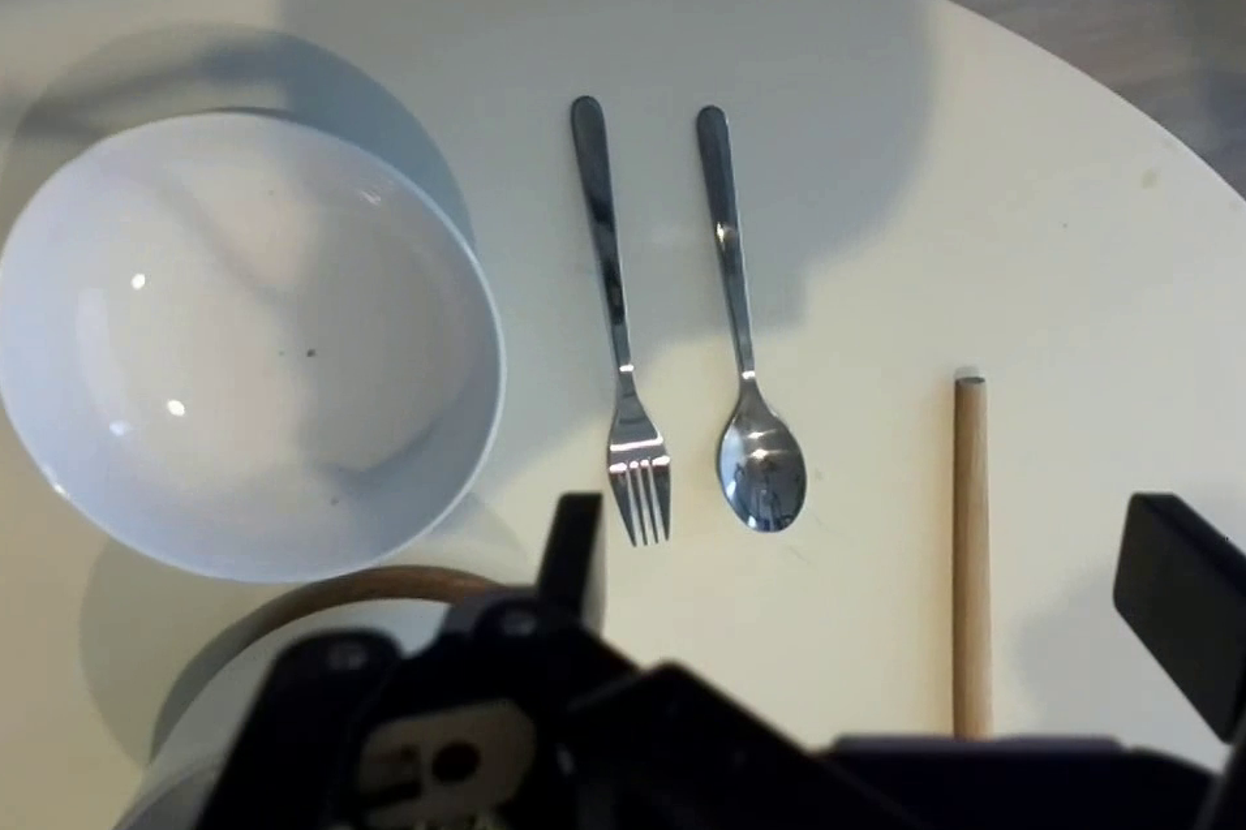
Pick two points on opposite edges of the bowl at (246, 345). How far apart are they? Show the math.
Physical size ~ 17.7 cm
Edge pixels: (246, 114), (246, 580)
Size in pixels = 580 - 114 = 466 px
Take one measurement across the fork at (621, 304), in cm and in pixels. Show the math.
Physical size ~ 19.4 cm
Edge pixels: (601, 110), (646, 542)
Size in pixels = sqrt((646 - 601)**2 + (542 - 110)**2) = 434 px
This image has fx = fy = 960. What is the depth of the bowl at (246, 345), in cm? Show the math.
Distance from the camera = focal length * physical size / size in pixels = 960 * 17.7 / 466 = 36.5 cm
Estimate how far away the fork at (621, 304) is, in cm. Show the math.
Distance from the camera = focal length * physical size / size in pixels = 960 * 19.4 / 434 = 42.9 cm
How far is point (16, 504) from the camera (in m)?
0.412
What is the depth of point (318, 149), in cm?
34.5
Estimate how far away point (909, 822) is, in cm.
7.6
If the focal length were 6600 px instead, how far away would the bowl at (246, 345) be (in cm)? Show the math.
Distance from the camera = focal length * physical size / size in pixels = 6600 * 17.7 / 466 = 250.7 cm
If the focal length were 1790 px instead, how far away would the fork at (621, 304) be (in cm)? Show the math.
Distance from the camera = focal length * physical size / size in pixels = 1790 * 19.4 / 434 = 80.0 cm
